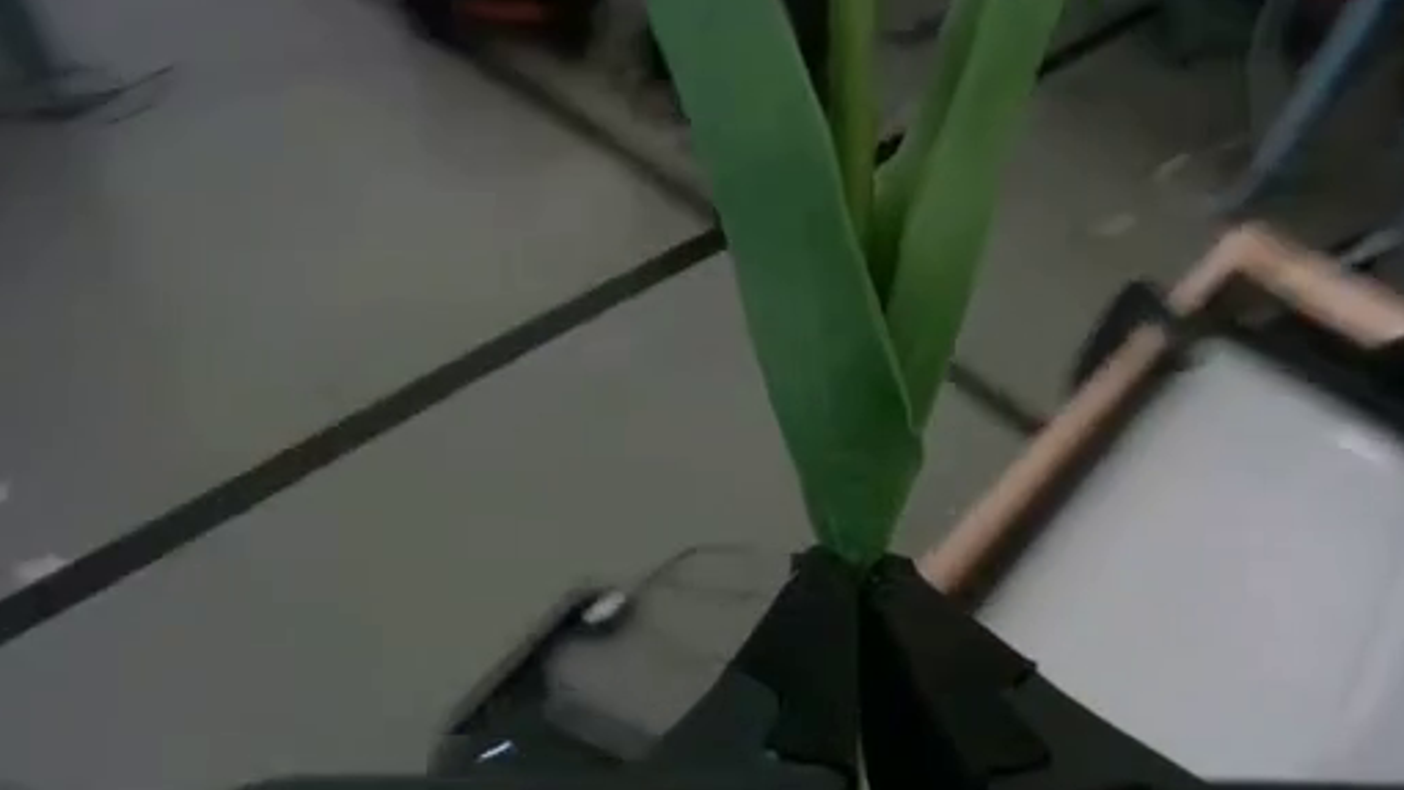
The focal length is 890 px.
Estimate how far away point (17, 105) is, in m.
2.03
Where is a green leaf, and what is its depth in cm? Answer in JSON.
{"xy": [763, 147], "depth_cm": 9.6}
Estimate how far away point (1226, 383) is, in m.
0.64
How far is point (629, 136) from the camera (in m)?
2.37
